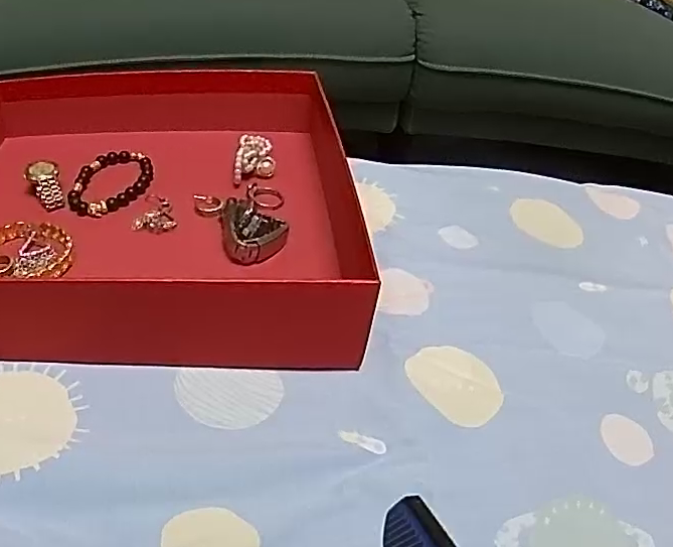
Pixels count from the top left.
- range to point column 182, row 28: 81.6 centimeters
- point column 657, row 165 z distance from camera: 113.1 centimeters
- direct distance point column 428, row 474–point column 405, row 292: 10.8 centimeters
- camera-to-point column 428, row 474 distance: 23.5 centimeters
